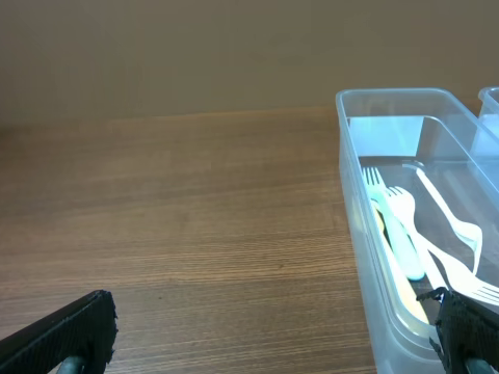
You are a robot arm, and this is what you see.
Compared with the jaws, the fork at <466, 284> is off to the right.
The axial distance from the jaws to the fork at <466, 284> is 15 centimeters.
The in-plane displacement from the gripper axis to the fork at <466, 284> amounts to 16 centimeters right and 13 centimeters down.
